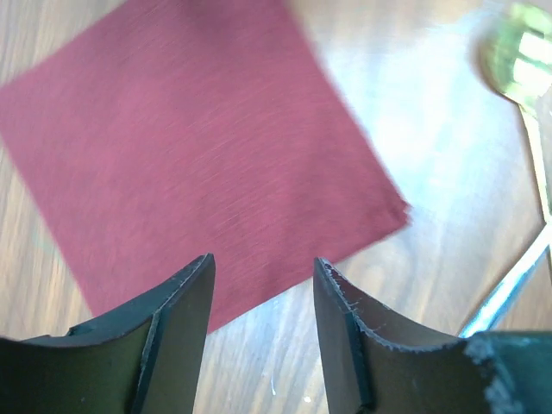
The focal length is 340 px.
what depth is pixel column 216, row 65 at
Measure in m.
0.251 m
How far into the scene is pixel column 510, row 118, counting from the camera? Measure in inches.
8.9 in
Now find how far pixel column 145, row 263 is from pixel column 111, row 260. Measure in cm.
3.0 cm
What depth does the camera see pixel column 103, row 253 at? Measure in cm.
26.9 cm
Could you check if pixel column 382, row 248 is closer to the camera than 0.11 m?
no
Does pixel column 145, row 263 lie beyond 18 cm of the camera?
yes
